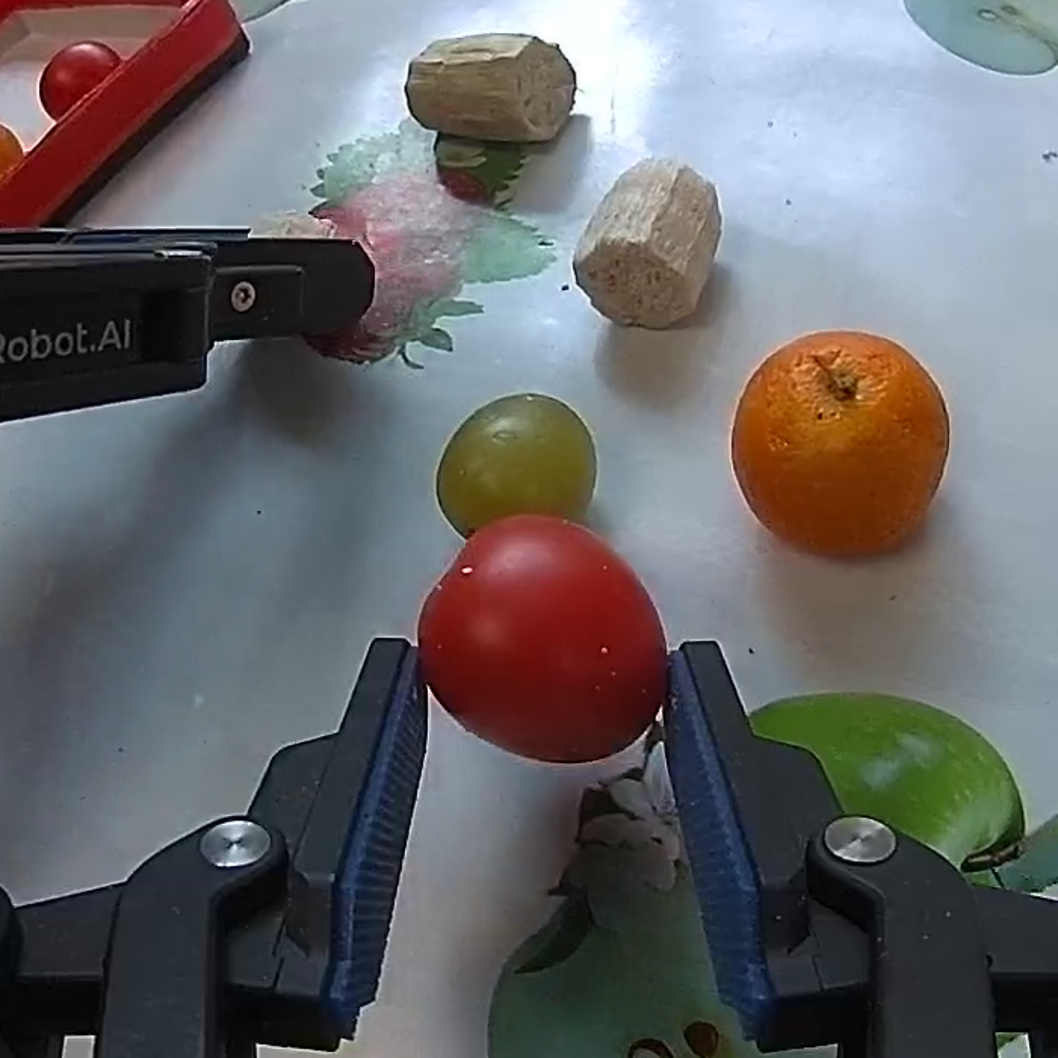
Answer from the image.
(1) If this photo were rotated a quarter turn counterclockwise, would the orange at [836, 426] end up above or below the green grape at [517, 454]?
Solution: above
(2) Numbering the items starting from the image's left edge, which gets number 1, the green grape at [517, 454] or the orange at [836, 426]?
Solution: the green grape
